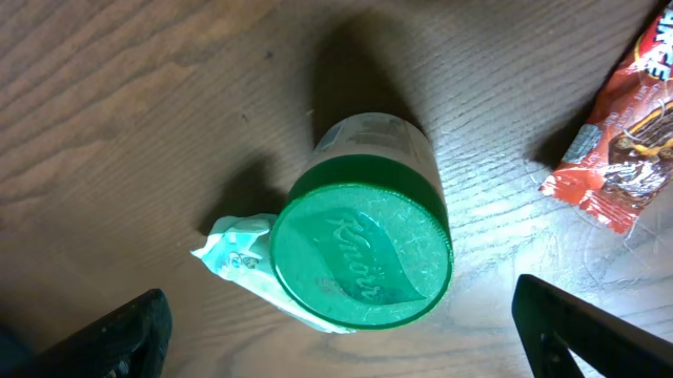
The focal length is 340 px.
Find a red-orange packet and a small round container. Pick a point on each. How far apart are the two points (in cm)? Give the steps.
Red-orange packet: pixel (613, 173), depth ≈ 15.3 cm
Small round container: pixel (363, 252), depth ≈ 11.4 cm
Gap across the image ≈ 12.0 cm
Depth gap = 15.3 - 11.4 = 3.9 cm
Distance = √(gap across the image² + depth gap²) = √(12.0² + 3.9²) = 12.6 cm
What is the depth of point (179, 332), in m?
0.295
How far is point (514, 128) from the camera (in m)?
0.170
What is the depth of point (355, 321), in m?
0.126
